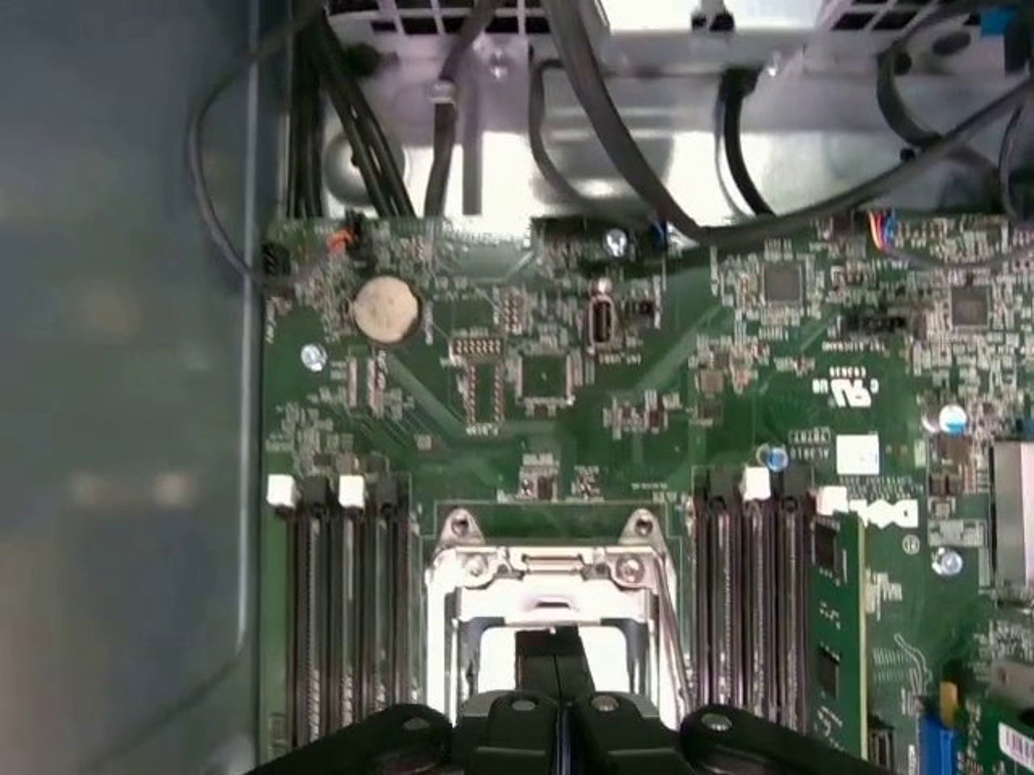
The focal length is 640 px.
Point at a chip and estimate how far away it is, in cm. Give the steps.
Location: (971, 299)
Opposite edges: (970, 286), (970, 326)
Size in the image = 326 - 286 = 40 px
Actual size ≈ 1.3 cm
Depth = focal length × actual size / size in the image = 640 × 1.3 / 40 = 20.8 cm
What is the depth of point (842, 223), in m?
0.20
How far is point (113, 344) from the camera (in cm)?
13.4
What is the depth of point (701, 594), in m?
0.19
